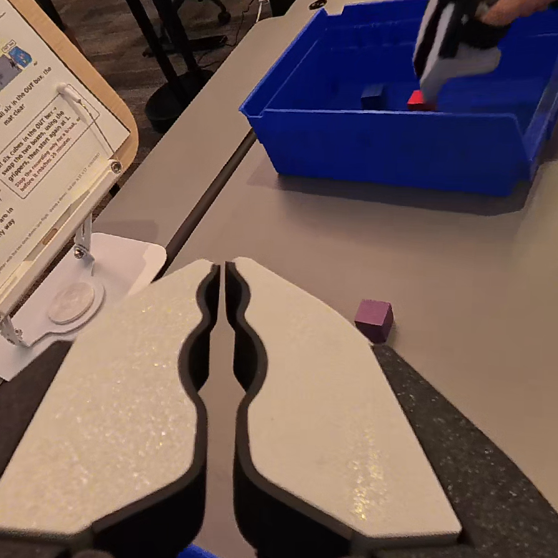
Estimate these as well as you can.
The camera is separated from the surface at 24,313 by 24 inches.
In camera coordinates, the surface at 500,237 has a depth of 19 inches.
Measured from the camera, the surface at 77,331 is 22 inches away.
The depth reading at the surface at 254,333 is 4 inches.
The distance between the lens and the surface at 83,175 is 19 inches.
